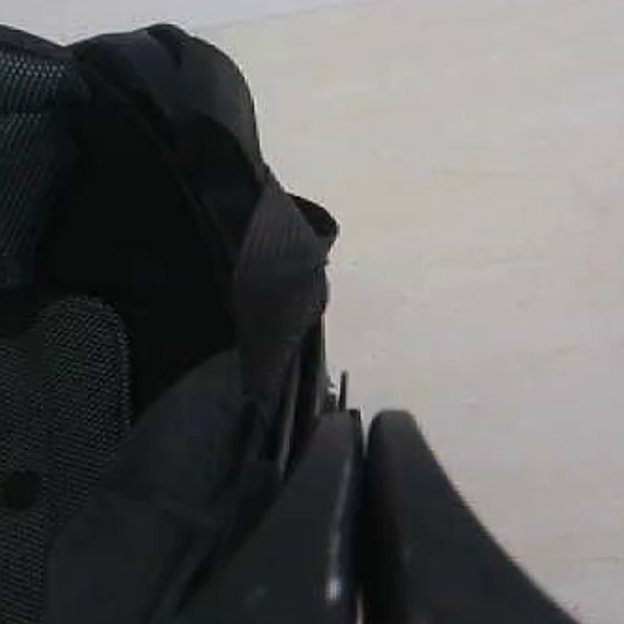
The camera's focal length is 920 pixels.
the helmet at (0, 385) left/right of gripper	left
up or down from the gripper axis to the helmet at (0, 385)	down
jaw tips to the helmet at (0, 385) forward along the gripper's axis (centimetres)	17.1
